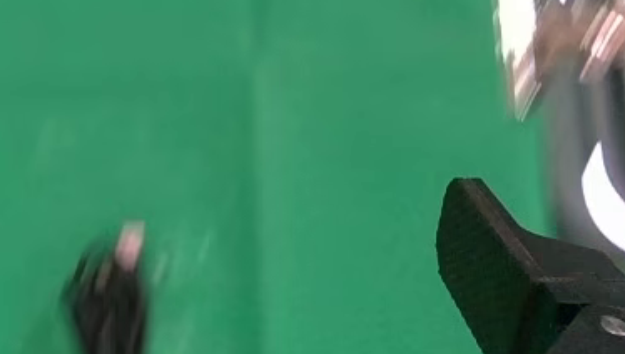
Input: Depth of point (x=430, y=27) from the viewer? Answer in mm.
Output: 407
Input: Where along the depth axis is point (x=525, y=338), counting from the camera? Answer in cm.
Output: 13.3
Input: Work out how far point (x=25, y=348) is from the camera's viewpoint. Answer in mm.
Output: 370
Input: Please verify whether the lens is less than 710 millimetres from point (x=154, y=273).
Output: yep
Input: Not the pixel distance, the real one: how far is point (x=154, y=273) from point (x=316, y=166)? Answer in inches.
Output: 4.1
